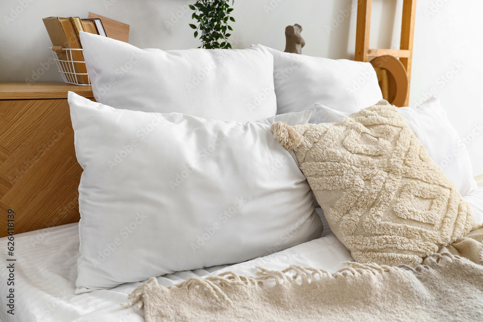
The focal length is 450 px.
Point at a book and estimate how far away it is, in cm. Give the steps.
Position in the image: (67, 41)
Edge pixels: (53, 17), (84, 83)
Size in the image = sqrt((84 - 53)^2 + (83 - 17)^2) = 73 px
Actual size: about 21.1 cm
Distance = focal length * actual size / size in the image = 450 * 21.1 / 73 = 130.1 cm
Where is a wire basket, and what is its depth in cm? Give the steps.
Position in the image: (71, 65)
Edge pixels: (57, 46), (86, 85)
Size in the image = sqrt((86 - 57)^2 + (85 - 46)^2) = 49 px
Actual size: about 14.4 cm
Distance = focal length * actual size / size in the image = 450 * 14.4 / 49 = 132.2 cm
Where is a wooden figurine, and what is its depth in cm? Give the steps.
Position in the image: (293, 39)
Edge pixels: (293, 24), (294, 53)
Size in the image = sqrt((294 - 293)^2 + (53 - 24)^2) = 29 px
Actual size: about 11.1 cm
Distance = focal length * actual size / size in the image = 450 * 11.1 / 29 = 172.2 cm
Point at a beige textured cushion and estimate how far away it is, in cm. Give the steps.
Position in the image: (379, 186)
Edge pixels: (279, 122), (448, 244)
Size in the image = sqrt((448 - 279)^2 + (244 - 122)^2) = 208 px
Actual size: about 51.6 cm
Distance = focal length * actual size / size in the image = 450 * 51.6 / 208 = 111.6 cm
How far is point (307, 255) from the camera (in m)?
1.07
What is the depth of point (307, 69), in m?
1.48
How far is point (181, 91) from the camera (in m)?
1.19
